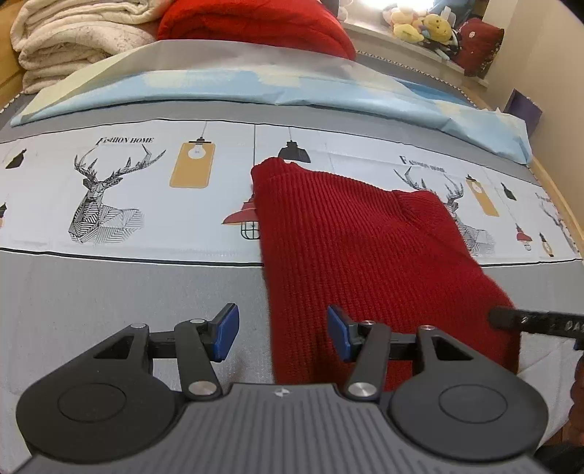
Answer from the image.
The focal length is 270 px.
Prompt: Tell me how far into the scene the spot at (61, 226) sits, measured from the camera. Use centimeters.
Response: 29.7 centimeters

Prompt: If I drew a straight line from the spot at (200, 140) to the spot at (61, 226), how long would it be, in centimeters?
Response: 27.7 centimeters

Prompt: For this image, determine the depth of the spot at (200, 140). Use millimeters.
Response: 441 millimeters

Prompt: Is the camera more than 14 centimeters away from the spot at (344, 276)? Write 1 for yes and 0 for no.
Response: 1

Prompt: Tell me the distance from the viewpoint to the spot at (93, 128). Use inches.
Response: 17.0 inches

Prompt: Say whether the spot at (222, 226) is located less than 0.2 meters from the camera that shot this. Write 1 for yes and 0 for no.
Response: 0

